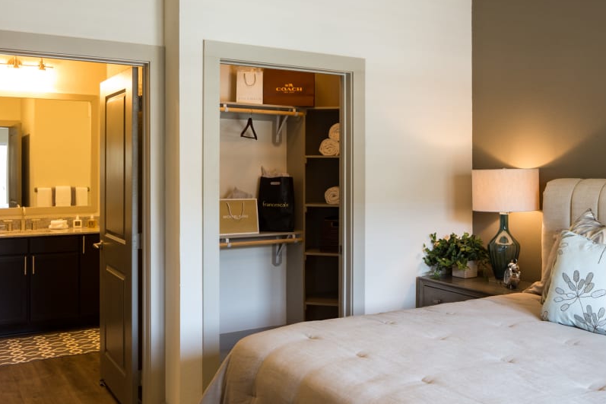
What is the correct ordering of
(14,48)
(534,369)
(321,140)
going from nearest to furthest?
1. (534,369)
2. (14,48)
3. (321,140)

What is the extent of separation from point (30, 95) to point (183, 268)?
11.0 ft

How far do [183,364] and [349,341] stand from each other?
1.33 m

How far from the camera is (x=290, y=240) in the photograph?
4883 millimetres

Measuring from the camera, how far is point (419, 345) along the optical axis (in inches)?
90.0

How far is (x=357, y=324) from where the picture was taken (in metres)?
2.61

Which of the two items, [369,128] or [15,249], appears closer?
[369,128]

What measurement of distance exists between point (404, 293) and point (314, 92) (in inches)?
63.9

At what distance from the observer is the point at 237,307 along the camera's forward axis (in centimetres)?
491

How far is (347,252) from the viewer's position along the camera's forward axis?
3.98 meters

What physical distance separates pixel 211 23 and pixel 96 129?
3274mm

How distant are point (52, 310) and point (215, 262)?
2918 mm

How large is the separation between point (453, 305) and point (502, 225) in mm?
1051

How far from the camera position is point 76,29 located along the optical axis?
130 inches

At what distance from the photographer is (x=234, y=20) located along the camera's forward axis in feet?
11.6

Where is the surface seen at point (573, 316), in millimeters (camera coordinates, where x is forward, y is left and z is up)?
(2582, -1095, -464)

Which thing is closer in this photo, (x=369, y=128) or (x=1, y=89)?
(x=369, y=128)

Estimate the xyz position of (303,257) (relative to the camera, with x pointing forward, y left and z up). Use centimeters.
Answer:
(492, -1, -42)

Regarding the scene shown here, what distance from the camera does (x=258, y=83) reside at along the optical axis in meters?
4.64

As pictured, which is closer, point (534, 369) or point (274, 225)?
point (534, 369)

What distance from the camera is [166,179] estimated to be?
354 cm

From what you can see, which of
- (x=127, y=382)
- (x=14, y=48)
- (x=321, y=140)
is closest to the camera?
(x=14, y=48)

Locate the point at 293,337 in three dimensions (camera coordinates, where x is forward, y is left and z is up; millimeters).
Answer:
(2389, 33, -499)
